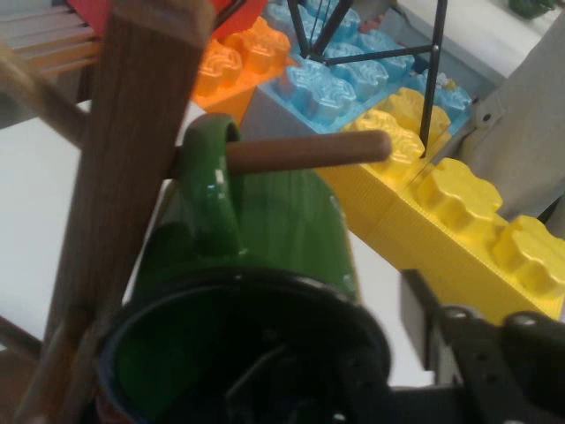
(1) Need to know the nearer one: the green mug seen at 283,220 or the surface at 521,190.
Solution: The green mug seen at 283,220
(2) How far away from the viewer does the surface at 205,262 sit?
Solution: 5.7 in
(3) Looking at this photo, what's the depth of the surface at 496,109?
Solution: 43.2 in
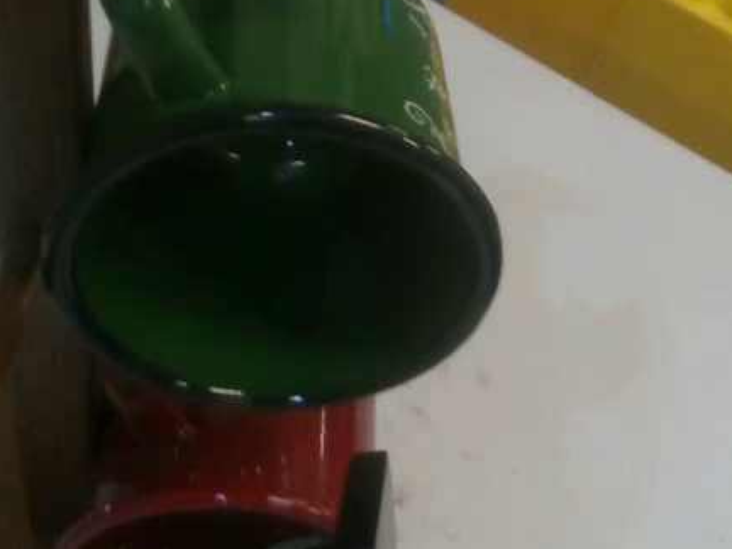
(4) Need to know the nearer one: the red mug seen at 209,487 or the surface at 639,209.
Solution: The red mug seen at 209,487
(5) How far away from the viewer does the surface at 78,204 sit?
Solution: 7.5 in
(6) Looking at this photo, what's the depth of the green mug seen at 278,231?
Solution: 10.5 in
